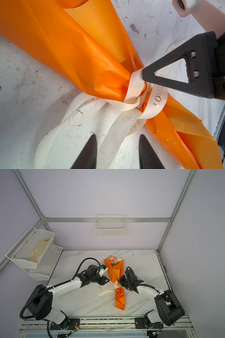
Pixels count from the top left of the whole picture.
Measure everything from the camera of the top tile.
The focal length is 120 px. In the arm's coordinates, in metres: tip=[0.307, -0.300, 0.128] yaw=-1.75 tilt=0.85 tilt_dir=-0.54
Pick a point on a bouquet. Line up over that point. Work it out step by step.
Bouquet: at (45, 30)
Spot straight below the gripper: (92, 129)
Error right in the picture ≈ -0.070 m
Error up in the picture ≈ 0.100 m
Picture right, in the arm's axes = (cos(yaw), sin(yaw)) = (cos(-1.75), sin(-1.75)) = (-0.178, -0.984)
Picture up, in the arm's axes = (-sin(yaw), cos(yaw)) = (0.984, -0.178)
Move = error right × picture right + error up × picture up = -0.070 × (-0.178, -0.984) + 0.100 × (0.984, -0.178) = (0.111, 0.051) m
New position = tip + move = (0.307, -0.300) + (0.111, 0.051) = (0.418, -0.249) m
Distance to move = √(0.111² + 0.051²) = 0.122 m
Already lined up (within 0.02 m)? 0.122 ≥ 0.02, so no
